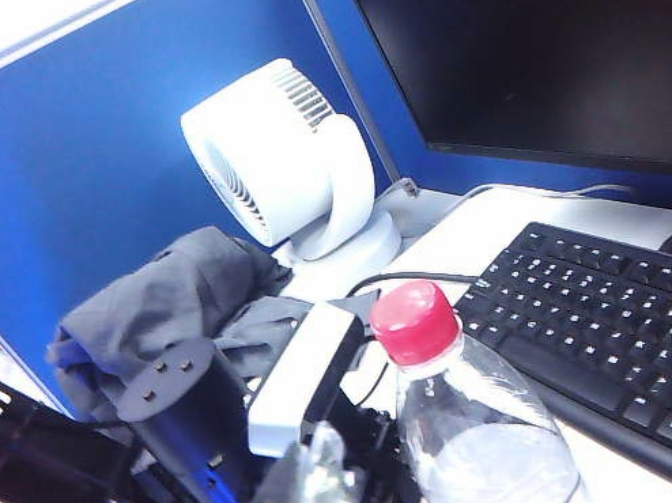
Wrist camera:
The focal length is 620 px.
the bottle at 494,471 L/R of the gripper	right
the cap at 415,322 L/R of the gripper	right
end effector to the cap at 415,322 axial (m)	0.120
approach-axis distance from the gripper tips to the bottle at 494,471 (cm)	9.5
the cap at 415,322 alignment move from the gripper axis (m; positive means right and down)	(0.026, 0.081)
